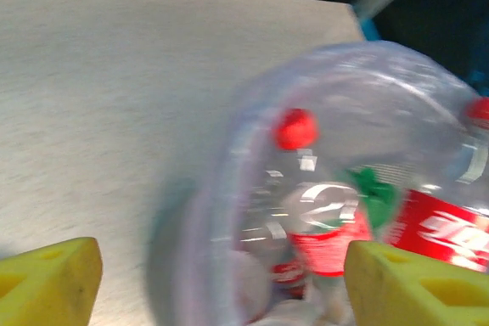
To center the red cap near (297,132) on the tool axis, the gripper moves 5 centimeters to the right and 3 centimeters down.
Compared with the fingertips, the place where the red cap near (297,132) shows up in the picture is higher.
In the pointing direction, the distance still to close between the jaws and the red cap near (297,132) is 13 centimeters.
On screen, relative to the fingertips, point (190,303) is lower.
